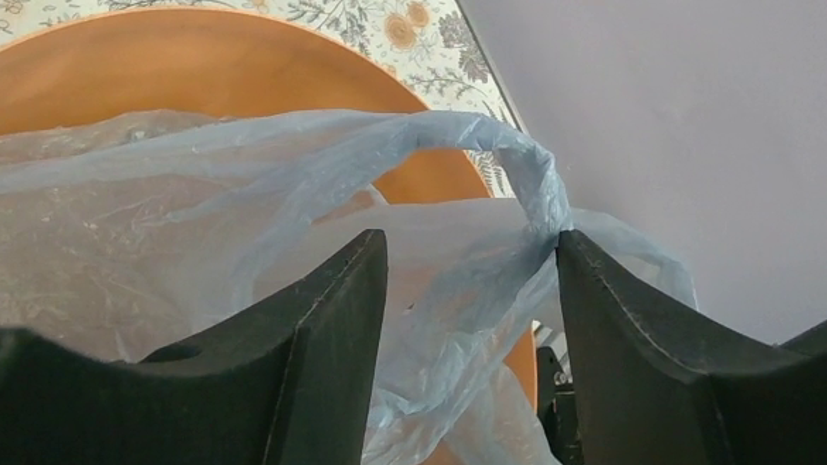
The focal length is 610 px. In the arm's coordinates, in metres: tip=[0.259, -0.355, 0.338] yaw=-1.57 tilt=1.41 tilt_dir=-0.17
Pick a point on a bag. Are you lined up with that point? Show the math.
Bag: at (103, 233)
Going straight down, the gripper lands at: (403, 259)
Offset right in the picture ≈ -0.052 m
Offset up in the picture ≈ 0.016 m
Picture right, in the arm's axes = (cos(yaw), sin(yaw)) = (cos(-1.57), sin(-1.57)) = (0.001, -1.000)
Picture up, in the arm's axes = (-sin(yaw), cos(yaw)) = (1.000, 0.001)
Move = offset right × picture right + offset up × picture up = -0.052 × (0.001, -1.000) + 0.016 × (1.000, 0.001) = (0.016, 0.052) m
New position = tip + move = (0.259, -0.355) + (0.016, 0.052) = (0.275, -0.303) m
Length of the move = √(0.016² + 0.052²) = 0.054 m
Lined up (within 0.02 m)? 0.054 ≥ 0.02, so no
